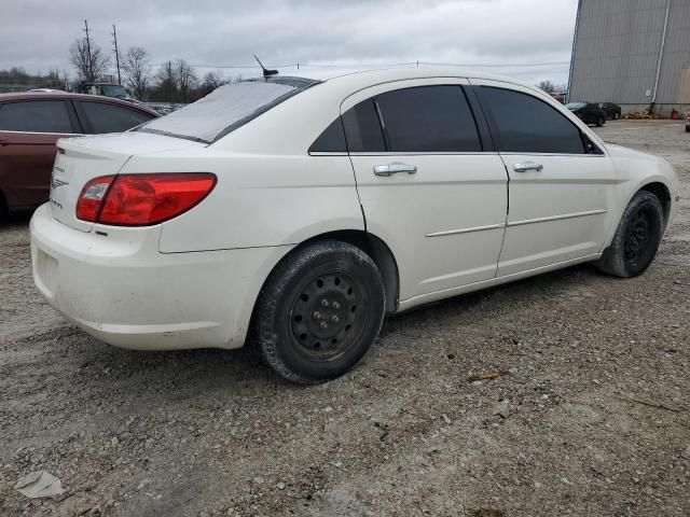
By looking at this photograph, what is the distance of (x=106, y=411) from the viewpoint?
2549 millimetres

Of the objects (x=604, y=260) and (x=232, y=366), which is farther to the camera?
(x=604, y=260)

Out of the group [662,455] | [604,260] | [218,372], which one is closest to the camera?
[662,455]

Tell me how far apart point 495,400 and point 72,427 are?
1.95 m

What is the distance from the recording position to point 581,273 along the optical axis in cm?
462

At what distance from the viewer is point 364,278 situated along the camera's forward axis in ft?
9.09

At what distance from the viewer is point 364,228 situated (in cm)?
270

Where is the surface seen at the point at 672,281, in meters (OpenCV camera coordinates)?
(2.62, 0.19, 4.40)

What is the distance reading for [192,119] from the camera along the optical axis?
9.75ft

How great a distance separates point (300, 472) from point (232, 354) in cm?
110

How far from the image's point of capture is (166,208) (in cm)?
220

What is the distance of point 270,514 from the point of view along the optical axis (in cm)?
194

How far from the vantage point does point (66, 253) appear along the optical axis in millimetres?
2322

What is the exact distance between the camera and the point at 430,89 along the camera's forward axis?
10.3 ft

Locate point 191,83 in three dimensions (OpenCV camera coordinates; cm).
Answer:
(-1625, -1853, 5812)

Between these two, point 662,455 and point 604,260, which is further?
point 604,260

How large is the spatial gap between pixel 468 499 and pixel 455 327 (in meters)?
1.55

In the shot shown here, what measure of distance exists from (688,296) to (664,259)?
1.11 metres

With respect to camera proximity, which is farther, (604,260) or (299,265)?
(604,260)

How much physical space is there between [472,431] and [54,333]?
255cm

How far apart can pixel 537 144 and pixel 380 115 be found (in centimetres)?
128

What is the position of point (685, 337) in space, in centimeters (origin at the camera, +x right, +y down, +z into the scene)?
(208, 48, 335)

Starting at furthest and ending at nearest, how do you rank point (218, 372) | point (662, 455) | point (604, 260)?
point (604, 260)
point (218, 372)
point (662, 455)
